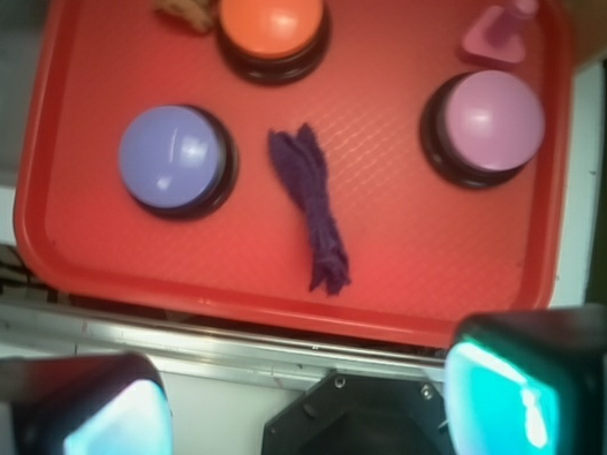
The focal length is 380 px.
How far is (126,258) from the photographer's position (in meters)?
0.271

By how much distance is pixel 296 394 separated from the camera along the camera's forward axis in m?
0.263

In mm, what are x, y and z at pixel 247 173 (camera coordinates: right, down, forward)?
(-40, -39, 274)

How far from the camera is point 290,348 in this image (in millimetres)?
262

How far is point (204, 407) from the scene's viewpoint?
265 mm

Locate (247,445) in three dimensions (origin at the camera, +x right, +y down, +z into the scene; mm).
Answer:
(-41, 156, 264)

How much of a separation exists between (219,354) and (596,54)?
13.09 inches

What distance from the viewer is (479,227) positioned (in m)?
0.275

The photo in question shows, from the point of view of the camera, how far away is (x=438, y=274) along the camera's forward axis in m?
0.273

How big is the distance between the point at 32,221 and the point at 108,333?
9.6cm

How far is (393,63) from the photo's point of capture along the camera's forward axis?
276mm

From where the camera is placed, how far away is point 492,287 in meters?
0.272

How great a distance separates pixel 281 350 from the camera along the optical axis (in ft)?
0.854

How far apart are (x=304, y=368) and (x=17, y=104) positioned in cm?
29.2

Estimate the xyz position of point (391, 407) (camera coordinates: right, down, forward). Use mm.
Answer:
(57, 117, 241)

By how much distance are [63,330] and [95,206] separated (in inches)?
3.49

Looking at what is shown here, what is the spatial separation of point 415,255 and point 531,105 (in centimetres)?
12.7
